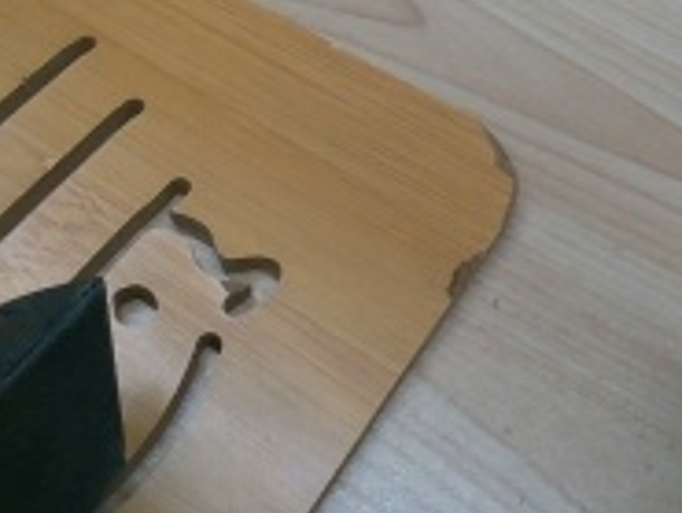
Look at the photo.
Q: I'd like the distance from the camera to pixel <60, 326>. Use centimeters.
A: Approx. 7.4 centimeters.
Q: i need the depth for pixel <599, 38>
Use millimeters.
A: Approx. 141 millimeters.
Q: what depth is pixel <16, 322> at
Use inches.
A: Approx. 2.9 inches.
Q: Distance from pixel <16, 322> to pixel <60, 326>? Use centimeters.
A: Approx. 0.4 centimeters.
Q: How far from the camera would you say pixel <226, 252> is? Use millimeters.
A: Approx. 115 millimeters.
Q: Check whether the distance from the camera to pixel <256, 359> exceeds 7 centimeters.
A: Yes.
